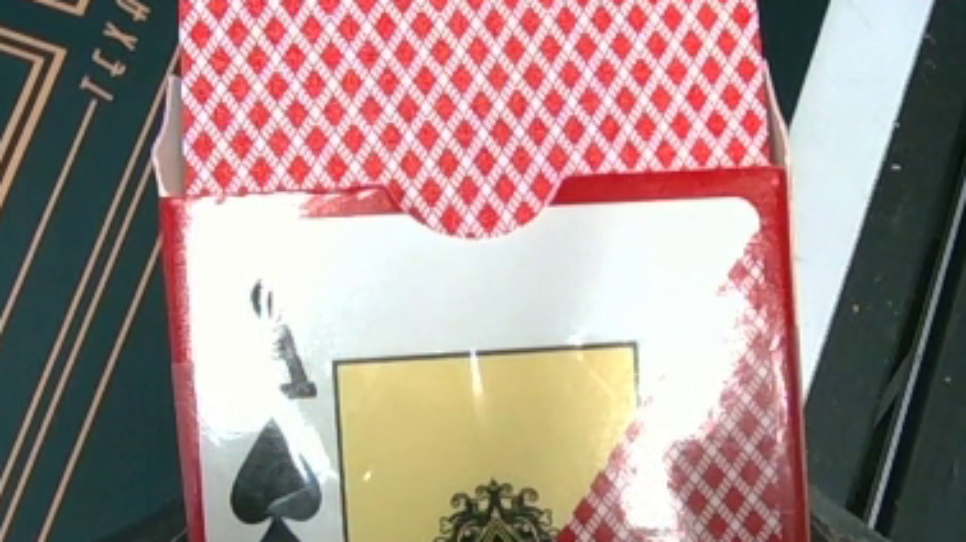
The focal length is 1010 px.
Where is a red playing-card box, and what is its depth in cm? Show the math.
Location: (476, 208)
Endpoints: (176, 382), (793, 343)
Span in the image = √((793 − 176)² + (382 − 343)²) = 618 px
Actual span ≈ 6.2 cm
Depth = focal length × actual span ÷ span in the image = 1010 × 6.2 ÷ 618 = 10.1 cm
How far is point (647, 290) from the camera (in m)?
0.10
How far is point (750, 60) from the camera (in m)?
0.11
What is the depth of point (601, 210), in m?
0.10
